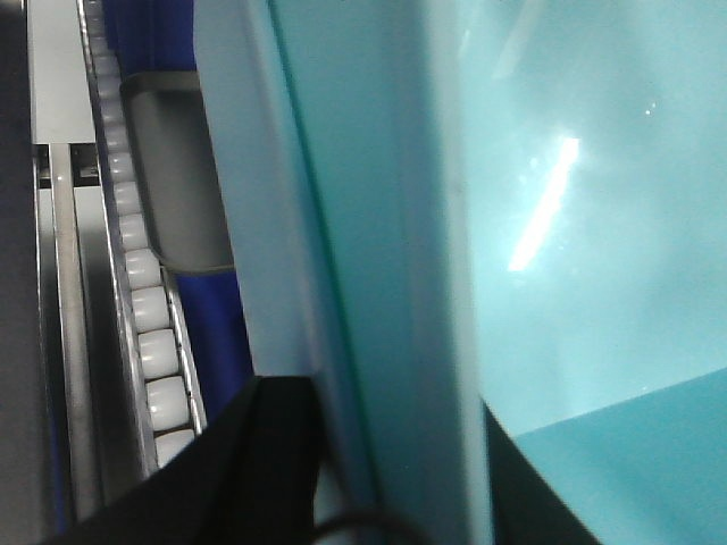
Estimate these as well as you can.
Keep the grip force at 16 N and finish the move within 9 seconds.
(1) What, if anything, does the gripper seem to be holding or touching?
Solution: The gripper's dark fingers seem to be around the edge of a teal plastic object.
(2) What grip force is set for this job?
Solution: 16 N
(3) Check which of the spot at (x=520, y=176) and the spot at (x=311, y=478) is farther from the camera.
Solution: spot at (x=520, y=176)
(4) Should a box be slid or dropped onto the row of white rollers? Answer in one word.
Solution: Slid
(5) Along the camera's depth axis, how much farther is the roller track located at (x=141, y=307) than the spot at (x=377, y=391) in inches? Just the number.
Solution: 13.1
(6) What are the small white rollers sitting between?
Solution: The white rollers are sitting between two thin rails.
